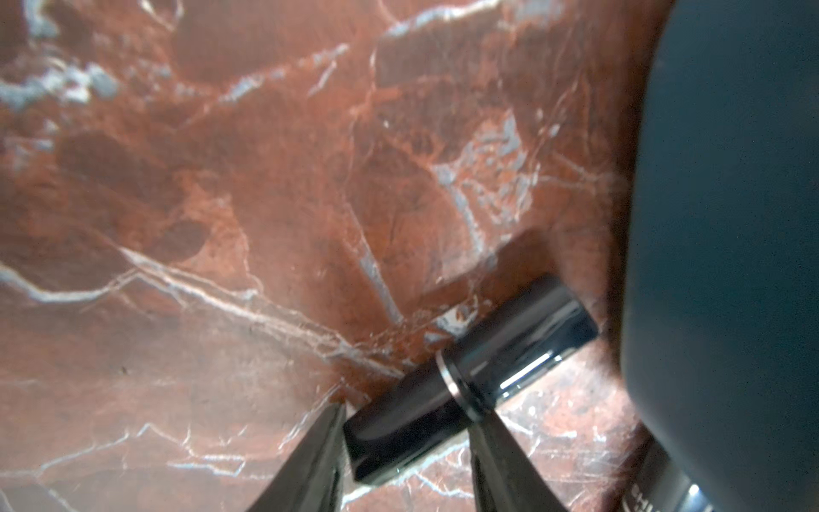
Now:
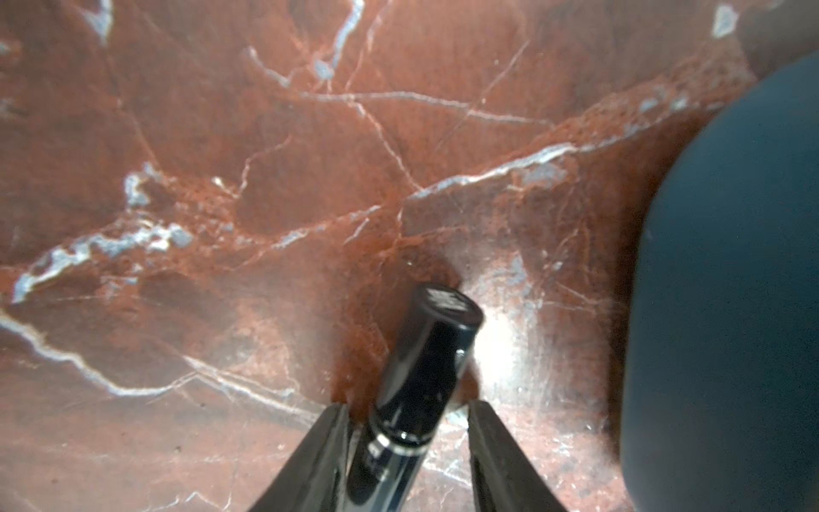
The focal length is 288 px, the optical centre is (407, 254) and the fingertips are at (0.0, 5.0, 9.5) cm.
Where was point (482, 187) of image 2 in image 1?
[469, 23]
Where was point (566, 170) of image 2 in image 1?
[564, 3]
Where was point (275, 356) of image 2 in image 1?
[232, 248]
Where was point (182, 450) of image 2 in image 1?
[127, 371]
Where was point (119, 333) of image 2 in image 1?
[36, 217]
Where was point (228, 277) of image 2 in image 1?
[168, 140]
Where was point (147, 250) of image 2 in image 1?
[62, 102]
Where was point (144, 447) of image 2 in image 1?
[81, 368]
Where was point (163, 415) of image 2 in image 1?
[101, 327]
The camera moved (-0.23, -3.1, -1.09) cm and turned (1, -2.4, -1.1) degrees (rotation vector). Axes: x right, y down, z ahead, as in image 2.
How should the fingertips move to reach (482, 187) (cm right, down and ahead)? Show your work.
In image 1: (469, 23)
Lens distortion: small
With the camera's turn undone = (469, 23) rotated by (-1, 2.4, 1.1) degrees = (485, 30)
Disparity in y = 30 − 187 = -157 px
Pixels from centre = 30 − 254 = -224 px
Depth = (focal length × move down − pixels from centre × move ahead) / disparity = (288 × (-3.1) − (-224) × (-1.09)) / (-157) = (-892.8 − 244.16) / (-157) = -1136.96 / (-157) = 7.2 cm
Right of the camera = (x − centre x) × depth / focal length = (482 − 407) × 7.2 / 288 = 1.9 cm
Down from the camera = (y − centre y) × depth / focal length = (187 − 254) × 7.2 / 288 = -1.7 cm
From the fingertips = (right, down, depth) − fingertips = (1.9, -1.7, 7.2) − (0.0, 5.0, 9.5) = (1.9, -6.7, -2.3) cm
Would closing now pinch that exact spot? no
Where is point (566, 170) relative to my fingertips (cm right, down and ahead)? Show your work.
In image 1: (564, 3)
Lens distortion: small
With the camera's turn undone = (564, 3) rotated by (-1, 2.4, 1.1) degrees = (582, 9)
Disparity in y = 9 − 170 = -161 px
Pixels from centre = 9 − 254 = -245 px
Depth = (focal length × move down − pixels from centre × move ahead) / disparity = (288 × (-3.1) − (-245) × (-1.09)) / (-161) = (-892.8 − 267.05) / (-161) = -1159.85 / (-161) = 7.2 cm
Right of the camera = (x − centre x) × depth / focal length = (566 − 407) × 7.2 / 288 = 4.0 cm
Down from the camera = (y − centre y) × depth / focal length = (170 − 254) × 7.2 / 288 = -2.1 cm
From the fingertips = (right, down, depth) − fingertips = (4.0, -2.1, 7.2) − (0.0, 5.0, 9.5) = (4.0, -7.1, -2.3) cm
Would closing now pinch that exact spot? no
